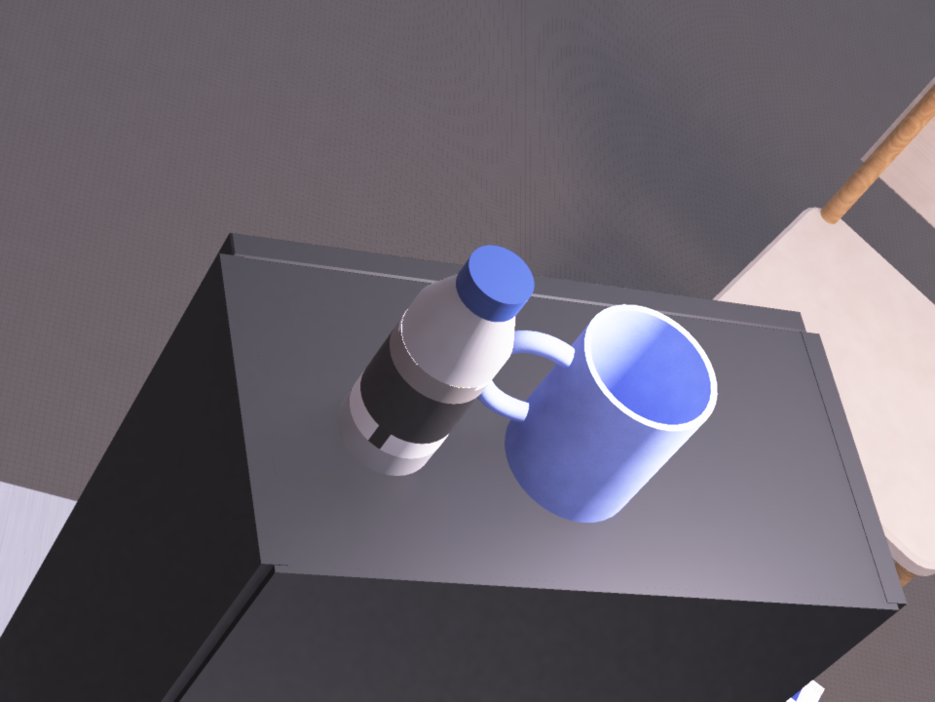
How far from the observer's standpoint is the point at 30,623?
1.17m

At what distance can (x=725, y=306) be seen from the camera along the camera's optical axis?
1.07 m

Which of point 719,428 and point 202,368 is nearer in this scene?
point 202,368

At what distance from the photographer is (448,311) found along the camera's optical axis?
0.84m

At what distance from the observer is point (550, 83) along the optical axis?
346.1cm

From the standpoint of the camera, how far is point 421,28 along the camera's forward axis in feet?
11.14

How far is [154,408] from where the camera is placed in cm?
100.4

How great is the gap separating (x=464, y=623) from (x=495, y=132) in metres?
2.45

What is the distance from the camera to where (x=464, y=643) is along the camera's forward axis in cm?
94.5

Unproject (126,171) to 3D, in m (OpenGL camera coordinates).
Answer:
(-0.494, 0.260, -2.932)

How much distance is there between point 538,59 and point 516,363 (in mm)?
2550

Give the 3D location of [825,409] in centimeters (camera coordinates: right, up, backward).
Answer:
(18.8, -3.0, -106.2)

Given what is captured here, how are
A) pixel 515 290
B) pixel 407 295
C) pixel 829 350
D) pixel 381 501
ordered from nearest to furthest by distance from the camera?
pixel 515 290 → pixel 381 501 → pixel 407 295 → pixel 829 350

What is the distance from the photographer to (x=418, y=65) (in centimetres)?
333.9

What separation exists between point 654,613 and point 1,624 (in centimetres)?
66.0

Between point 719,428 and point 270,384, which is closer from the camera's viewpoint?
point 270,384

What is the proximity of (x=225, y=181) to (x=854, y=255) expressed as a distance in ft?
3.03
